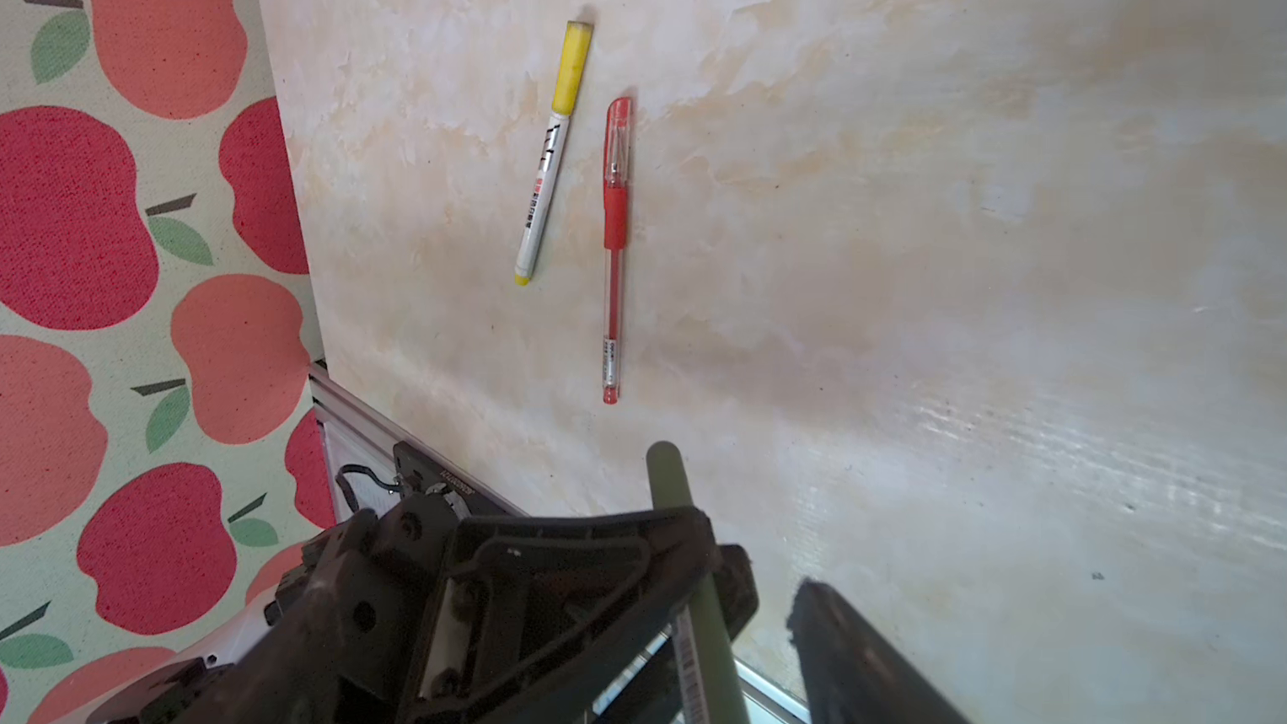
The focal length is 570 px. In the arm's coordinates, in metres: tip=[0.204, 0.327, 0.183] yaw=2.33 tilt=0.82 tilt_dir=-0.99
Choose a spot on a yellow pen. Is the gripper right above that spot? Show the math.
Yellow pen: pixel (576, 40)
Going straight down, the gripper lands at: (899, 326)
Offset right in the image ≈ -0.152 m
Offset up in the image ≈ 0.096 m
Image right, in the arm's axes = (cos(yaw), sin(yaw)) = (cos(2.33), sin(2.33)) = (-0.688, 0.725)
Image up, in the arm's axes = (-sin(yaw), cos(yaw)) = (-0.725, -0.688)
Move = offset right × image right + offset up × image up = -0.152 × (-0.688, 0.725) + 0.096 × (-0.725, -0.688) = (0.035, -0.176) m
New position = tip + move = (0.204, 0.327) + (0.035, -0.176) = (0.239, 0.151) m
Length of the move = √(0.035² + (-0.176)²) = 0.179 m
Lined up (within 0.02 m)? 0.179 ≥ 0.02, so no
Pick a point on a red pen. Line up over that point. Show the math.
Red pen: pixel (616, 146)
Going straight down, the gripper lands at: (899, 326)
Offset right in the image ≈ -0.128 m
Offset up in the image ≈ 0.051 m
Image right, in the arm's axes = (cos(yaw), sin(yaw)) = (cos(2.33), sin(2.33)) = (-0.688, 0.725)
Image up, in the arm's axes = (-sin(yaw), cos(yaw)) = (-0.725, -0.688)
Move = offset right × image right + offset up × image up = -0.128 × (-0.688, 0.725) + 0.051 × (-0.725, -0.688) = (0.051, -0.128) m
New position = tip + move = (0.204, 0.327) + (0.051, -0.128) = (0.255, 0.199) m
Length of the move = √(0.051² + (-0.128)²) = 0.138 m
Lined up before the move (within 0.02 m)? 0.138 ≥ 0.02, so no
